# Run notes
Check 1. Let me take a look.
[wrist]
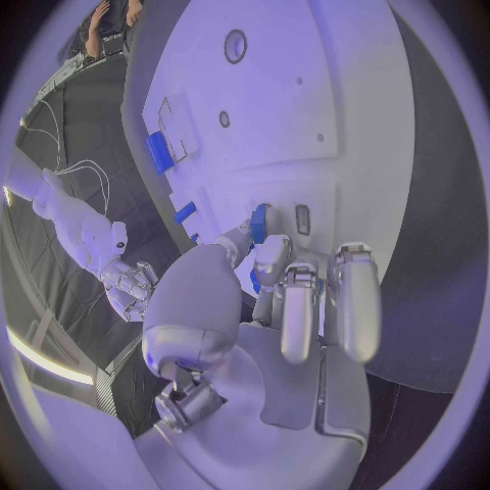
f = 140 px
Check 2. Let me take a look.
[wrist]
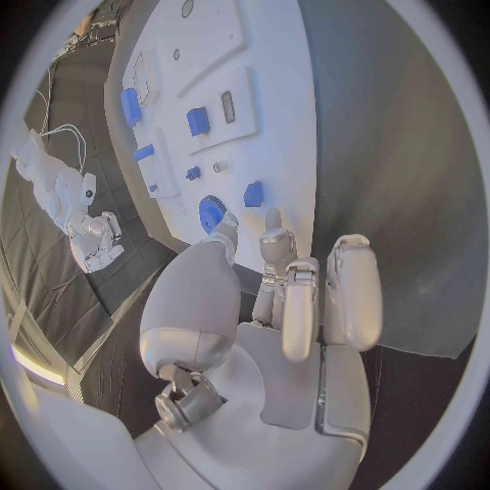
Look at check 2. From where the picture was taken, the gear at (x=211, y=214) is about 190mm away.
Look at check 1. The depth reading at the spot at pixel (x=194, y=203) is 220mm.
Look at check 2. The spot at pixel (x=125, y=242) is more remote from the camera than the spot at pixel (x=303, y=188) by 784mm.
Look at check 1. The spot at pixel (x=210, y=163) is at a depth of 160mm.
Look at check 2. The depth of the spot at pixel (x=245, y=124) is 108mm.
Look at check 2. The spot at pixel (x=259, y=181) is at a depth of 139mm.
